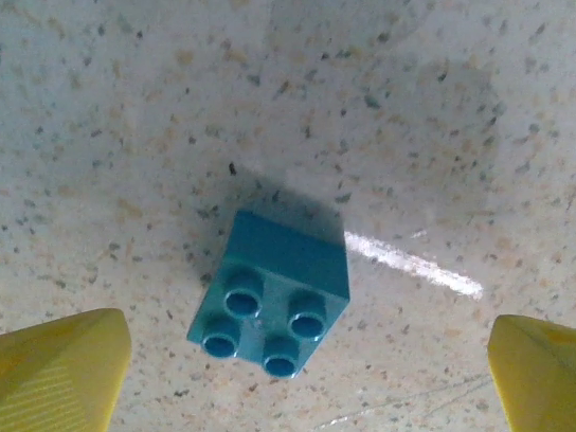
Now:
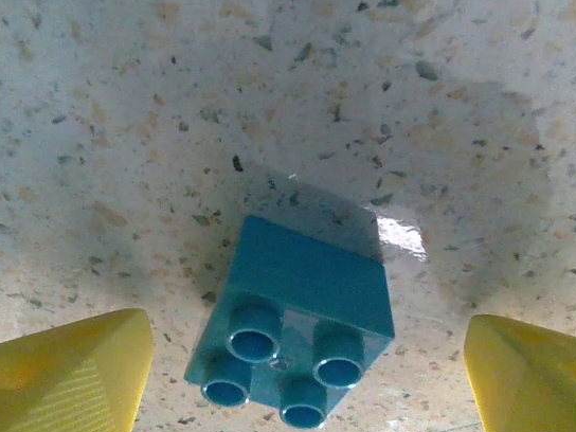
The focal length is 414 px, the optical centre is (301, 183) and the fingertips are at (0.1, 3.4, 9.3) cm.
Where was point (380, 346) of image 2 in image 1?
[339, 308]
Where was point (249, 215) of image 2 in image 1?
[240, 209]
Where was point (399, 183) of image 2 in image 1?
[356, 185]
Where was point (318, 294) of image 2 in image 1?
[292, 268]
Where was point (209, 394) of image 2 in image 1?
[206, 347]
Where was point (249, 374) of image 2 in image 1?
[238, 330]
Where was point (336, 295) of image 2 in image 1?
[307, 269]
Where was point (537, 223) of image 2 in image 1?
[461, 217]
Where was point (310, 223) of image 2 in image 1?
[288, 216]
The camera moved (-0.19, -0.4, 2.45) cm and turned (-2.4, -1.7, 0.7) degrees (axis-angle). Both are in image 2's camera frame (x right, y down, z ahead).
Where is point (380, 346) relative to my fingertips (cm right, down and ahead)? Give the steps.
Same point in image 1: (339, 308)
Lens distortion: small
With the camera's turn undone = (339, 308) rotated by (2.4, 1.7, -0.7) degrees = (352, 289)
Disparity in y = 289 - 346 = -57 px
Pixels from centre = 289 - 183 = 106 px
Depth = (focal length * move down - pixels from centre * move ahead) / disparity = (414 * (-0.4) - 106 * 2.45) / (-57) = (-165.6 - 259.7) / (-57) = -425.3 / (-57) = 7.5 cm
Right of the camera = (x - centre x) * depth / focal length = (380 - 301) * 7.5 / 414 = 1.4 cm
Down from the camera = (y - centre y) * depth / focal length = (346 - 183) * 7.5 / 414 = 3.0 cm
Offset = (right, down, depth) - fingertips = (1.4, 3.0, 7.5) - (0.1, 3.4, 9.3) = (1.3, -0.4, -1.8) cm
If I closed now, would that point be between the fingertips? maybe
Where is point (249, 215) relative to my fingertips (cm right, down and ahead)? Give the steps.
Same point in image 1: (240, 209)
Lens distortion: small
With the camera's turn undone = (240, 209) rotated by (2.4, 1.7, -0.7) degrees = (253, 192)
Disparity in y = 192 - 215 = -23 px
Pixels from centre = 192 - 183 = 9 px
Depth = (focal length * move down - pixels from centre * move ahead) / disparity = (414 * (-0.4) - 9 * 2.45) / (-23) = (-165.6 - 22.05) / (-23) = -187.65 / (-23) = 8.2 cm
Right of the camera = (x - centre x) * depth / focal length = (249 - 301) * 8.2 / 414 = -1.0 cm
Down from the camera = (y - centre y) * depth / focal length = (215 - 183) * 8.2 / 414 = 0.6 cm
Offset = (right, down, depth) - fingertips = (-1.0, 0.6, 8.2) - (0.1, 3.4, 9.3) = (-1.1, -2.8, -1.1) cm
If I closed now, would that point be between the fingertips? no
